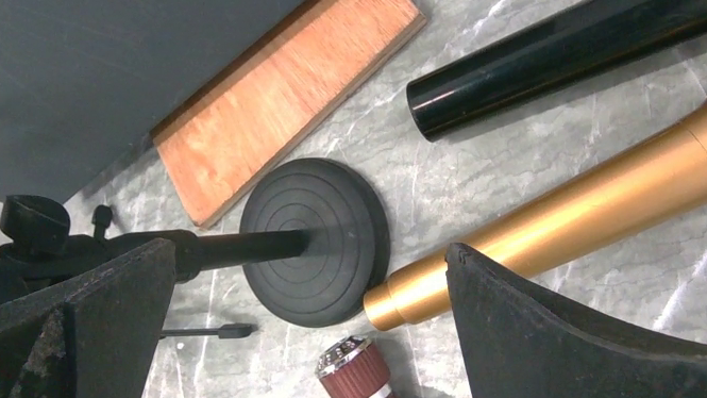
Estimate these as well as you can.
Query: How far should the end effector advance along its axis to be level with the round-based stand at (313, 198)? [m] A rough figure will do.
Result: Estimated 0.10 meters.
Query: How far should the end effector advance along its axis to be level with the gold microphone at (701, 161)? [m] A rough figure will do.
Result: Estimated 0.04 meters.
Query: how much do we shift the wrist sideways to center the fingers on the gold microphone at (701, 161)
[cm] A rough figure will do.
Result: 15 centimeters right to line up with the gold microphone at (701, 161).
